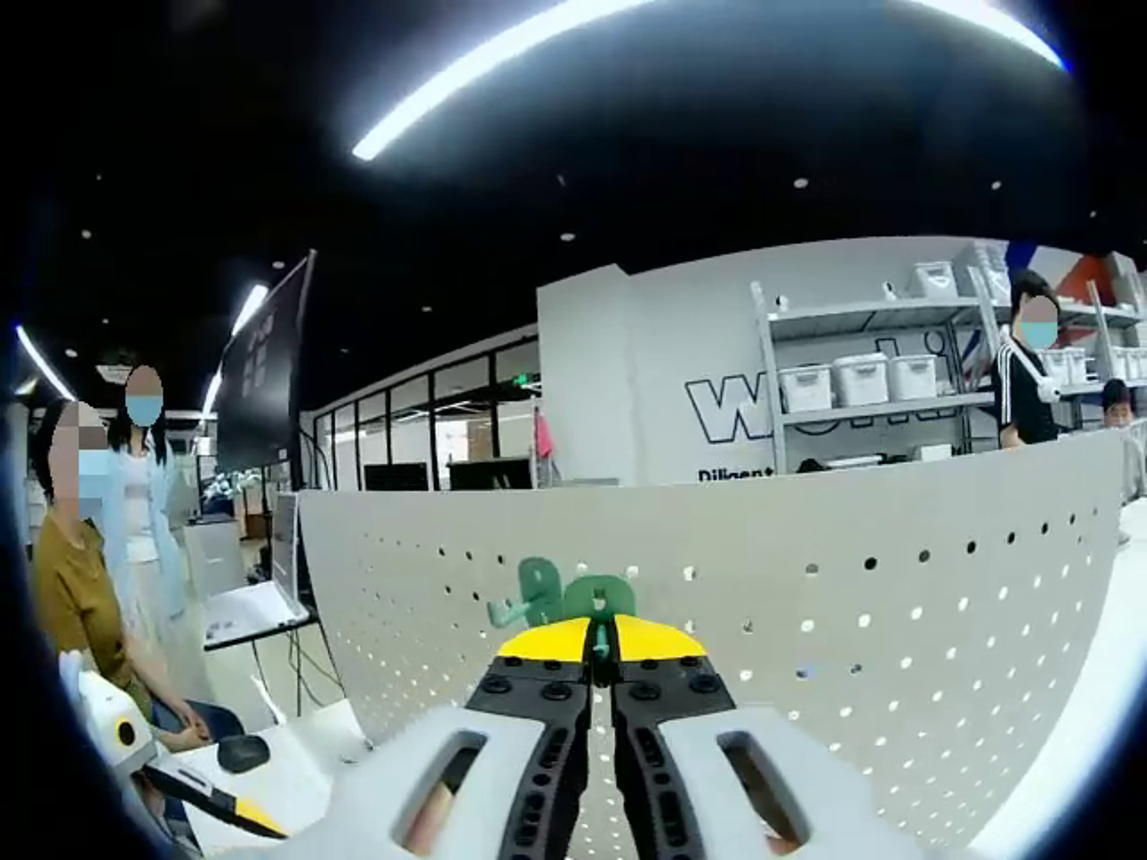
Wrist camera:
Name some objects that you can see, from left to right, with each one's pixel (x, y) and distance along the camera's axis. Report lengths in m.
black computer monitor: [400, 475]; 3.187 m
black computer monitor: [497, 473]; 3.338 m
white storage bin: [805, 387]; 1.756 m
gray metal shelf: [848, 319]; 1.781 m
white storage bin: [861, 380]; 1.601 m

